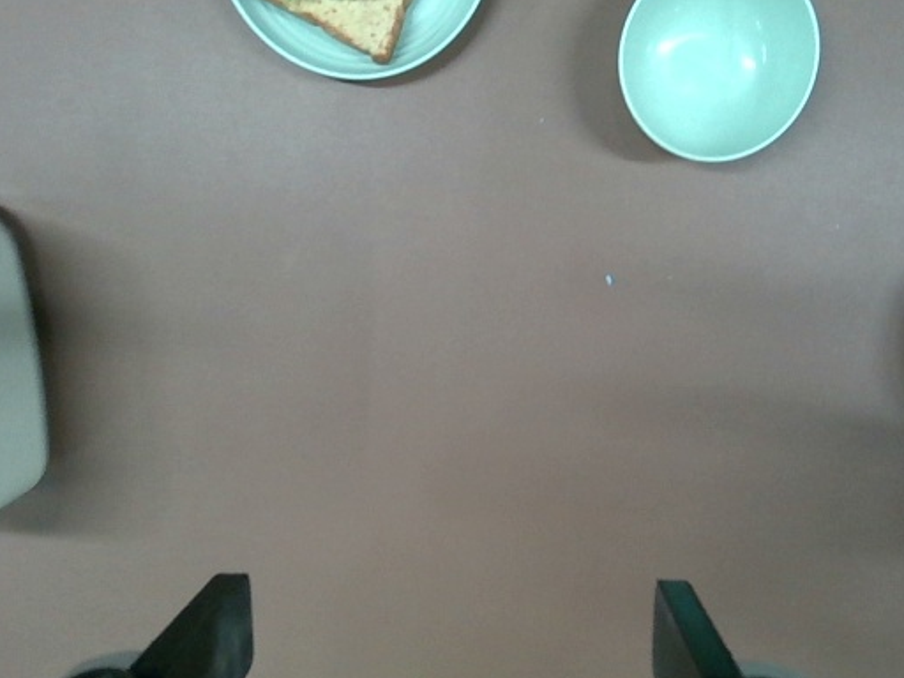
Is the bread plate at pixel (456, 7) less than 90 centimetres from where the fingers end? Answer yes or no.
Yes.
